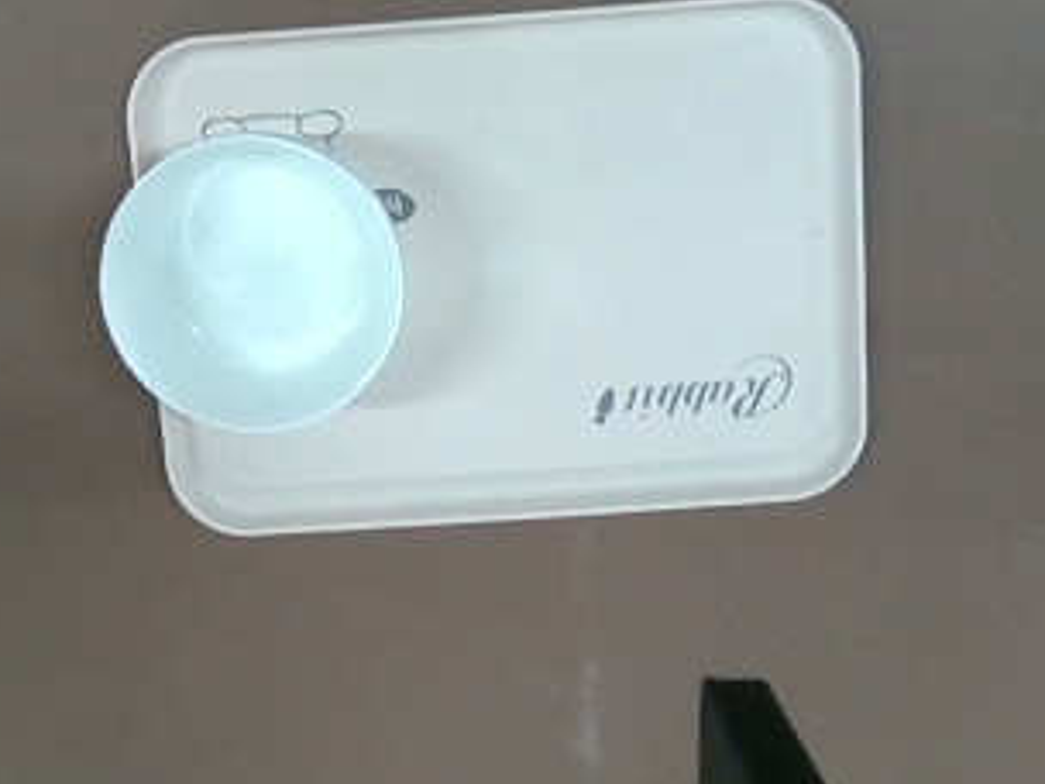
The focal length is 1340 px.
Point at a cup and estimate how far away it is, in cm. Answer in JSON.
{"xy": [252, 256], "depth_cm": 56.0}
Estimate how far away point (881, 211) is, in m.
0.568
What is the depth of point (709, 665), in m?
0.603
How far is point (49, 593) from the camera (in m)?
0.606
